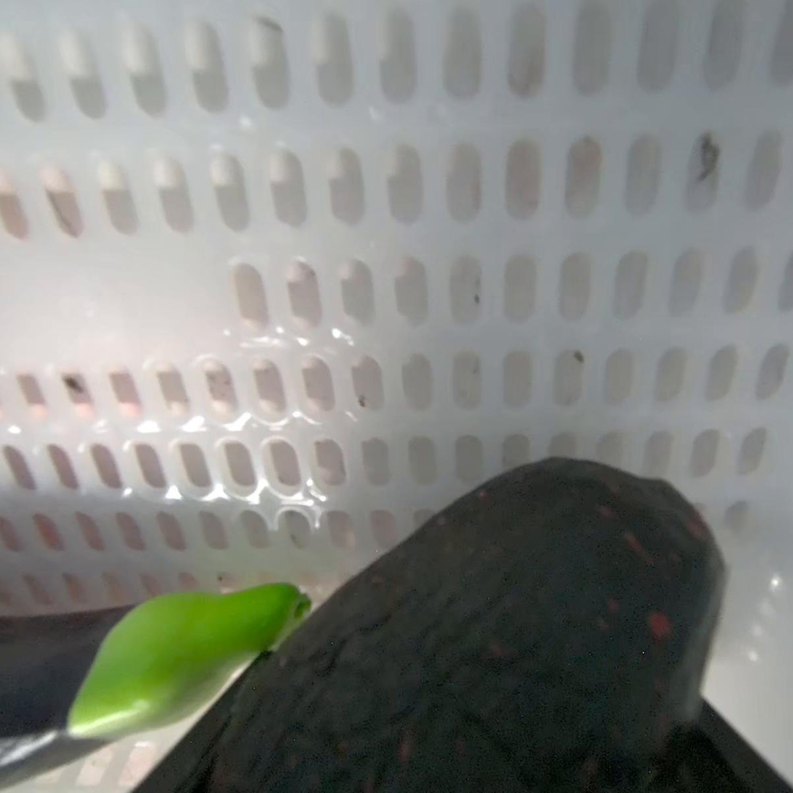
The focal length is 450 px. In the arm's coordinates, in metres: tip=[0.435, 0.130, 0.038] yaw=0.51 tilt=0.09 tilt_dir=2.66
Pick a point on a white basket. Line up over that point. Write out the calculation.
White basket: pixel (233, 271)
Where the gripper would land: (448, 596)
Offset right in the image ≈ -0.039 m
Offset up in the image ≈ 0.074 m
Image right, in the arm's axes = (cos(yaw), sin(yaw)) = (cos(0.51), sin(0.51)) = (0.873, 0.488)
Image up, in the arm's axes = (-sin(yaw), cos(yaw)) = (-0.488, 0.873)
Move = offset right · image right + offset up · image up = -0.039 · (0.873, 0.488) + 0.074 · (-0.488, 0.873) = (-0.070, 0.046) m
Goal = tip + move = (0.435, 0.130) + (-0.070, 0.046) = (0.365, 0.176) m
Distance to move = √((-0.070)² + 0.046²) = 0.084 m
Already lined up (within 0.02 m)? 0.084 ≥ 0.02, so no
